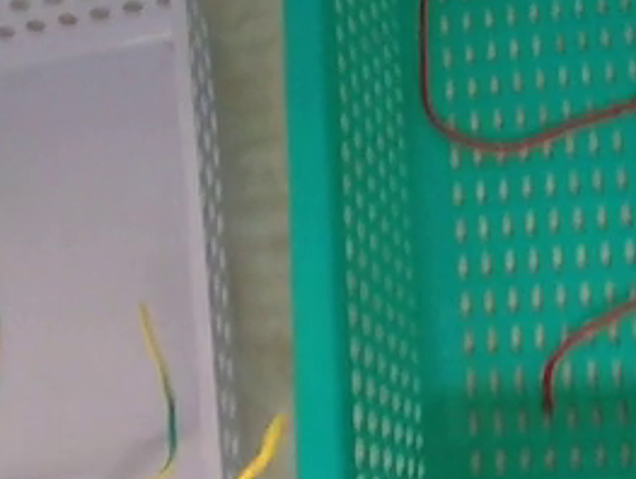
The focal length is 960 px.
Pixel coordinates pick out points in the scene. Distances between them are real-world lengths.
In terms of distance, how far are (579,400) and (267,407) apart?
0.119 metres

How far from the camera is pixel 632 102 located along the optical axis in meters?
0.388

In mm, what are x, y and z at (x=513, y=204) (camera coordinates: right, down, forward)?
(76, -13, 383)

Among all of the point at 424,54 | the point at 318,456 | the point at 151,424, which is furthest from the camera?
the point at 424,54

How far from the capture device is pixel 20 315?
402mm

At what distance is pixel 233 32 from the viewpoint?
1.423 ft

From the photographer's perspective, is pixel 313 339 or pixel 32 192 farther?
pixel 32 192

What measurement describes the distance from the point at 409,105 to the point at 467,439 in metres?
0.136

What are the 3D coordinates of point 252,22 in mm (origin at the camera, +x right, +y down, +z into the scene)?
(-29, -94, 434)

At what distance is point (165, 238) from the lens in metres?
0.403

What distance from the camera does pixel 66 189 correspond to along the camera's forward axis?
1.372ft

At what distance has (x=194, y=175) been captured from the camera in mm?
321

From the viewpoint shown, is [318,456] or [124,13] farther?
[124,13]

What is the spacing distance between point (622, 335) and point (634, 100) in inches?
3.71

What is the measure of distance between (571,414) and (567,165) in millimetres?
99

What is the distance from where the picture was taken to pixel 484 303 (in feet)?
1.220

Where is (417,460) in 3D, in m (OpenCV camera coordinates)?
(0.035, 0.079, 0.336)

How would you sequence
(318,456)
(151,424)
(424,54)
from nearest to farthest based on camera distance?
1. (318,456)
2. (151,424)
3. (424,54)

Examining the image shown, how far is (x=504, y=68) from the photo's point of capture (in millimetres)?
403

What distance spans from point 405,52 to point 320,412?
187 millimetres

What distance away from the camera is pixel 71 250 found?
16.08 inches

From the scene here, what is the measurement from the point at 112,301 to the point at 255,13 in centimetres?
14.3
